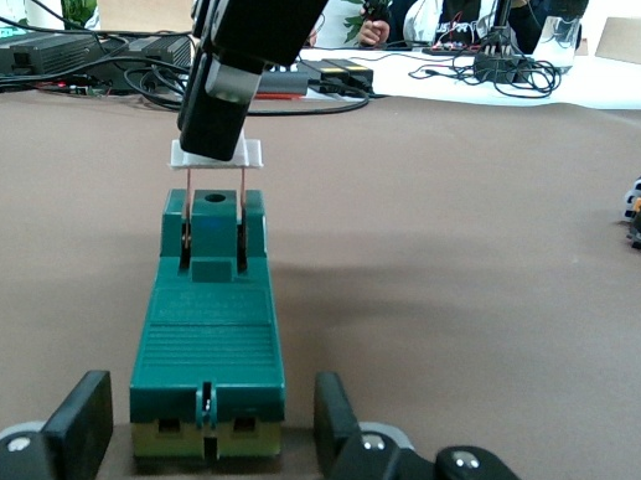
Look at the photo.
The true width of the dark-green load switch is 4cm.
